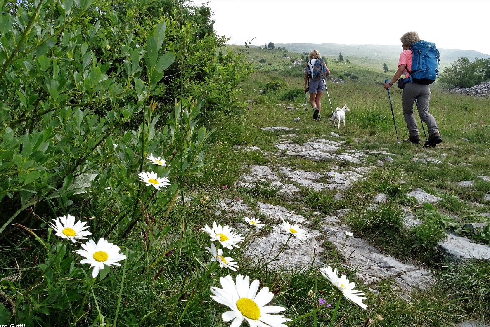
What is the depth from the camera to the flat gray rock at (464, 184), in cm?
476.2
